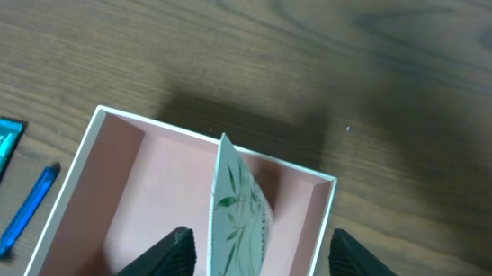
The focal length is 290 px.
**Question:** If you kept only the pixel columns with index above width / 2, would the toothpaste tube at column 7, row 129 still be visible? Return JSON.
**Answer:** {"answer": "no"}

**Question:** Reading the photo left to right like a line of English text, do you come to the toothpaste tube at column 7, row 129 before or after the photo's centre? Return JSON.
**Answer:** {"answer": "before"}

